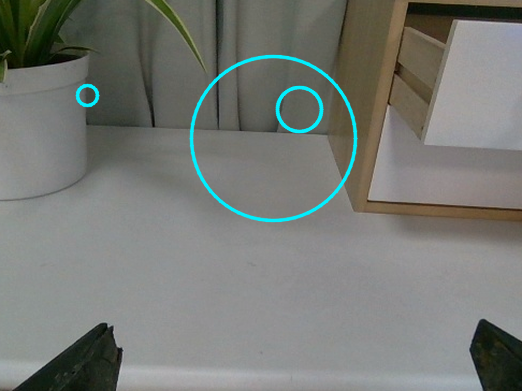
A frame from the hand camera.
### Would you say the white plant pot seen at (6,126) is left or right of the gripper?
left

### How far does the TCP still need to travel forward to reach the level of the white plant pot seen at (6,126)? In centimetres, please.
33.6

